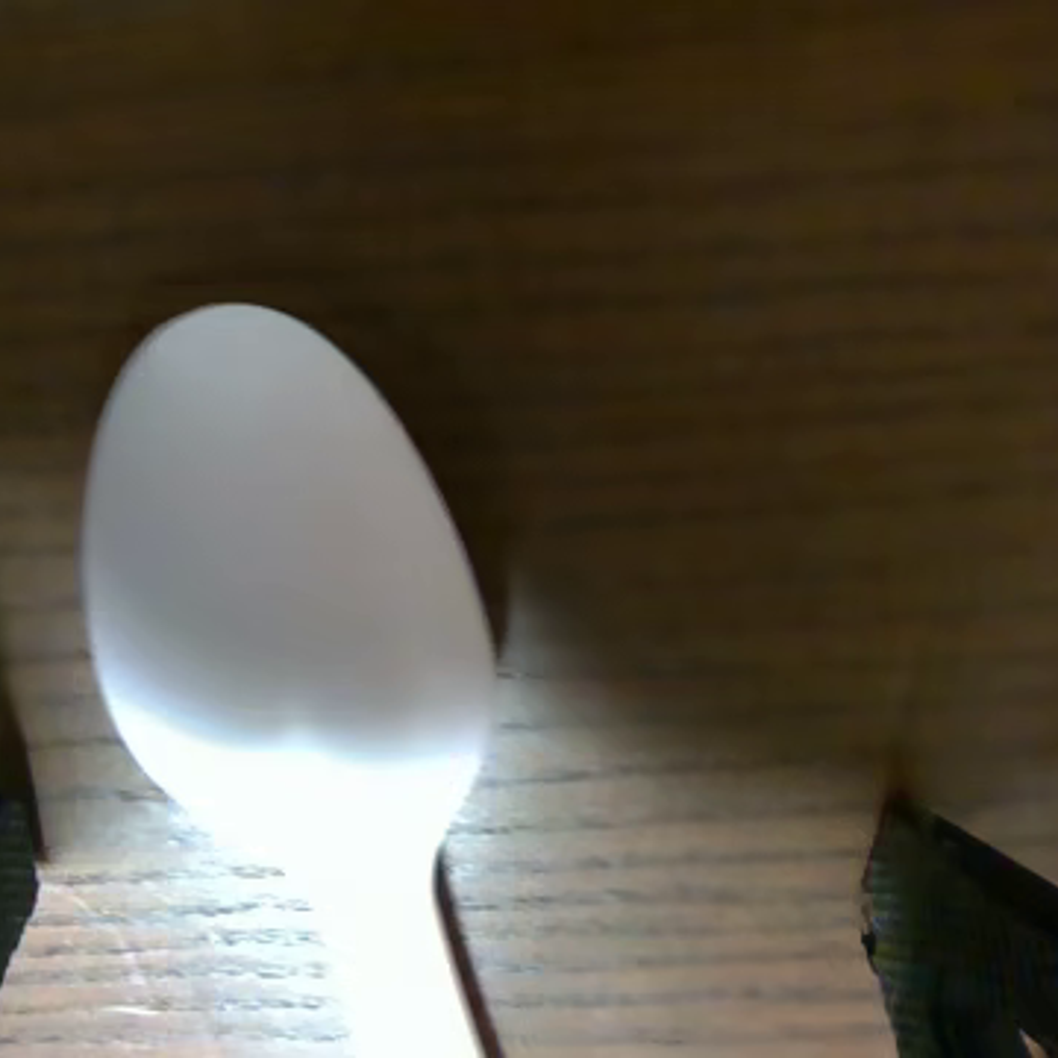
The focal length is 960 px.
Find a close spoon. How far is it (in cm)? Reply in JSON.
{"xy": [283, 606], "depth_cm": 8.1}
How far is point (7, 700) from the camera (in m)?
0.092
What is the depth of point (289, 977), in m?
0.106
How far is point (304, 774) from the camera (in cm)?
8.7
